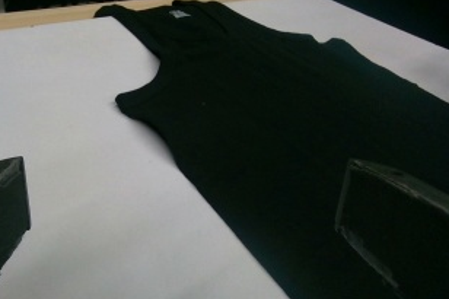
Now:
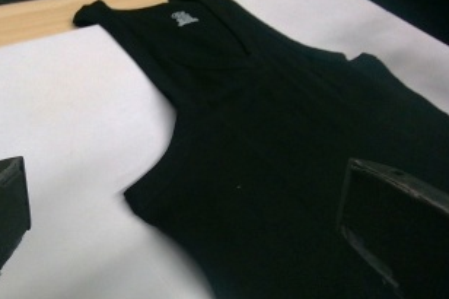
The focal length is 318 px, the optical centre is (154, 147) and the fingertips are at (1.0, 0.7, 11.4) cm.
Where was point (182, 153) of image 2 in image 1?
[163, 83]
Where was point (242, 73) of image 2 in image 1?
[220, 45]
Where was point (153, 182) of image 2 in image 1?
[137, 95]
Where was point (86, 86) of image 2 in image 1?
[98, 47]
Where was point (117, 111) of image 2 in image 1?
[118, 61]
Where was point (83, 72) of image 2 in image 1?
[97, 40]
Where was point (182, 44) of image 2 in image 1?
[174, 27]
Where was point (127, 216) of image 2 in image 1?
[117, 115]
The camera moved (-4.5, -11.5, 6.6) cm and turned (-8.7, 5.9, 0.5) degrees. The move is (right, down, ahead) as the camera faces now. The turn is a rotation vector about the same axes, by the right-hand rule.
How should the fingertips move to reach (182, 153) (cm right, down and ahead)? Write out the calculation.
Same point in image 1: (163, 83)
Lens distortion: small
Without the rotation = (163, 83) rotated by (8.7, -5.9, -0.5) degrees = (129, 31)
Shift in y = 31 − 153 = -122 px
Pixels from centre = 31 − 147 = -116 px
Depth = (focal length × move down − pixels from centre × move ahead) / shift = (318 × (-11.5) − (-116) × 6.6) / (-122) = (-3657 − (-765.6)) / (-122) = -2891.4 / (-122) = 23.7 cm
Right of the camera = (x − centre x) × depth / focal length = (182 − 154) × 23.7 / 318 = 2.1 cm
Down from the camera = (y − centre y) × depth / focal length = (153 − 147) × 23.7 / 318 = 0.4 cm
From the fingertips = (right, down, depth) − fingertips = (2.1, 0.4, 23.7) − (1.0, 0.7, 11.4) = (1.1, -0.3, 12.3) cm
Between the fingers? no
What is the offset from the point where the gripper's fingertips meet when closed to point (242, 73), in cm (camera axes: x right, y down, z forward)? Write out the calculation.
Same point in image 1: (220, 45)
Lens distortion: small
Without the rotation = (220, 45) rotated by (8.7, -5.9, -0.5) degrees = (188, -10)
Shift in y = -10 − 73 = -83 px
Pixels from centre = -10 − 147 = -157 px
Depth = (focal length × move down − pixels from centre × move ahead) / shift = (318 × (-11.5) − (-157) × 6.6) / (-83) = (-3657 − (-1036.2)) / (-83) = -2620.8 / (-83) = 31.6 cm
Right of the camera = (x − centre x) × depth / focal length = (242 − 154) × 31.6 / 318 = 8.7 cm
Down from the camera = (y − centre y) × depth / focal length = (73 − 147) × 31.6 / 318 = -7.4 cm
From the fingertips = (right, down, depth) − fingertips = (8.7, -7.4, 31.6) − (1.0, 0.7, 11.4) = (7.7, -8.1, 20.2) cm
Between the fingers? no
